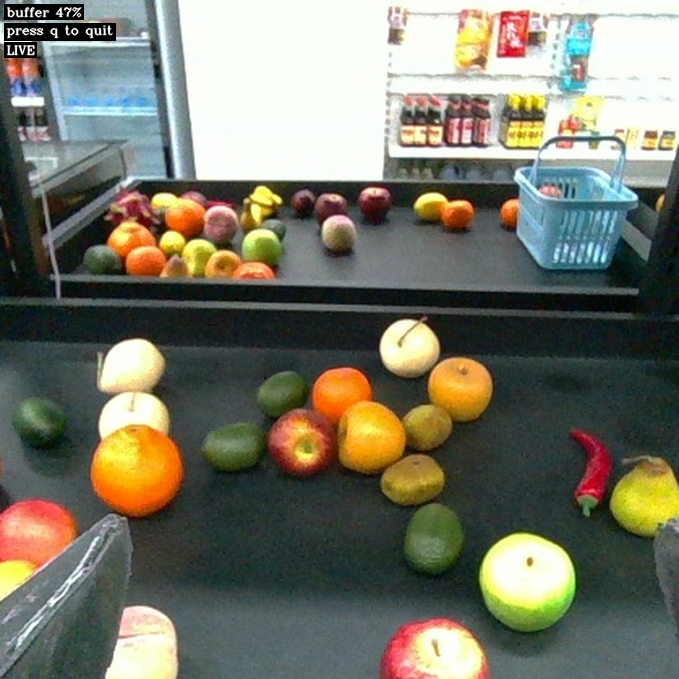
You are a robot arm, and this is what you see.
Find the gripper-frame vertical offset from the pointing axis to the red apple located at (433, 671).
14.0 inches down
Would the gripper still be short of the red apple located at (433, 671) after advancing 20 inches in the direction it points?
no
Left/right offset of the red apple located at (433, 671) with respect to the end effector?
2.6 inches to the right
